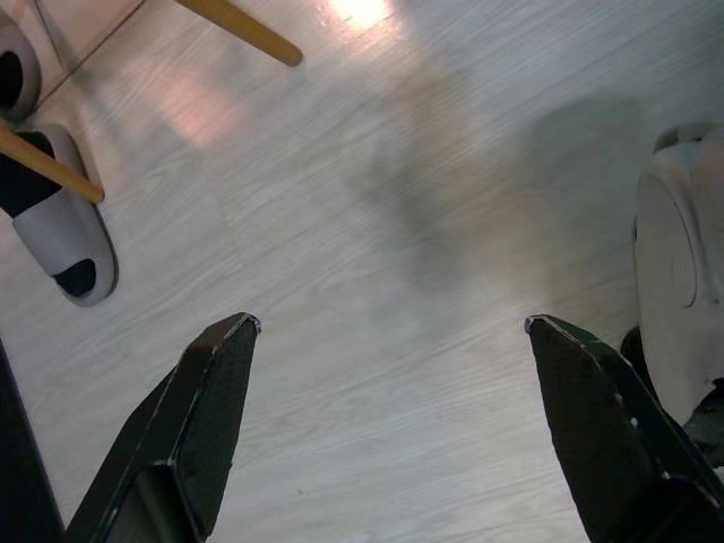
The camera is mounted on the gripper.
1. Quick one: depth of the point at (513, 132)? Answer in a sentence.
The distance between the lens and the point at (513, 132) is 42.5 cm.
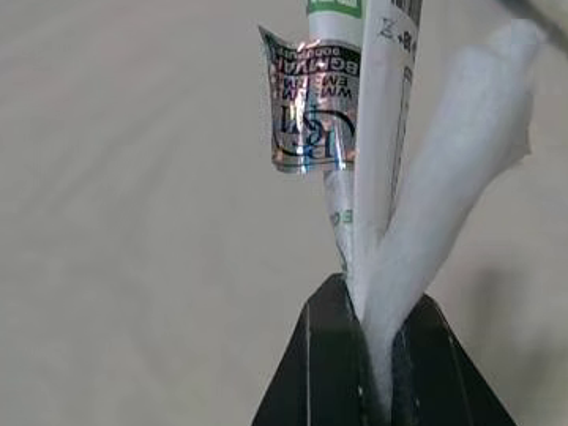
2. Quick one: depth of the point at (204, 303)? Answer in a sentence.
The distance between the lens and the point at (204, 303) is 31.1 cm.
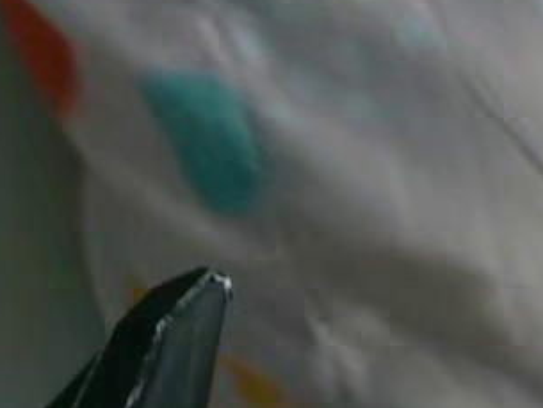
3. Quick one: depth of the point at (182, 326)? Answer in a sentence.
The distance between the lens and the point at (182, 326) is 9.3 cm.
